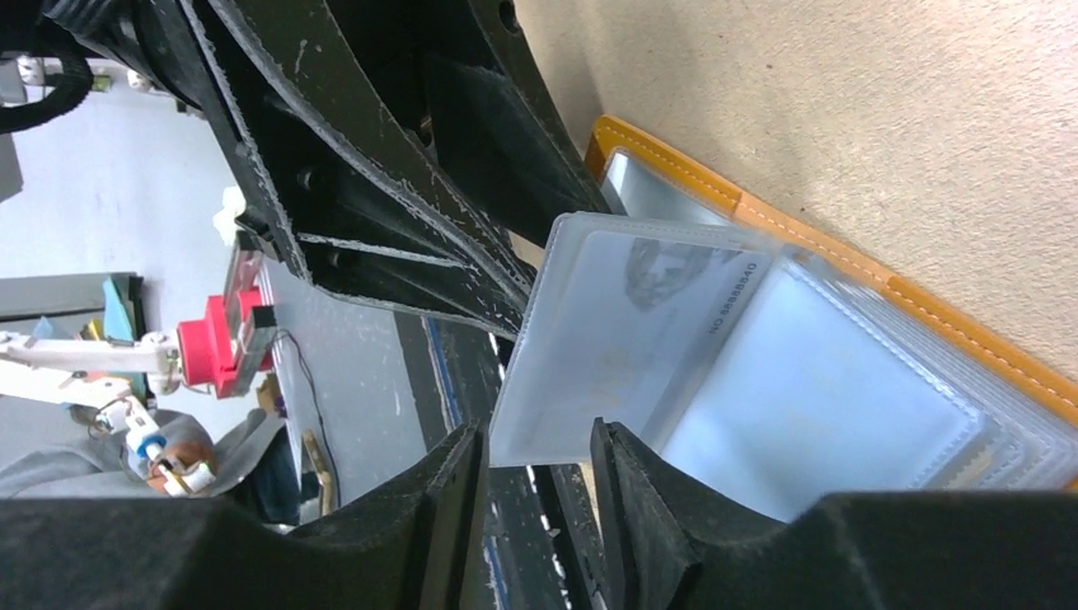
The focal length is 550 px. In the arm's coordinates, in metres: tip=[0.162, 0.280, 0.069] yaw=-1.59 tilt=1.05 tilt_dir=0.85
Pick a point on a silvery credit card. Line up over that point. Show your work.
Silvery credit card: at (662, 272)
Spot straight below the gripper: (560, 404)
Offset right in the picture ≈ 0.020 m
Offset up in the picture ≈ 0.038 m
Picture right, in the arm's axes = (cos(yaw), sin(yaw)) = (cos(-1.59), sin(-1.59)) = (-0.019, -1.000)
Picture up, in the arm's axes = (-sin(yaw), cos(yaw)) = (1.000, -0.019)
Move = offset right × picture right + offset up × picture up = 0.020 × (-0.019, -1.000) + 0.038 × (1.000, -0.019) = (0.038, -0.021) m
New position = tip + move = (0.162, 0.280) + (0.038, -0.021) = (0.200, 0.259) m
Length of the move = √(0.038² + (-0.021)²) = 0.043 m
Already lined up (within 0.02 m)? 0.043 ≥ 0.02, so no
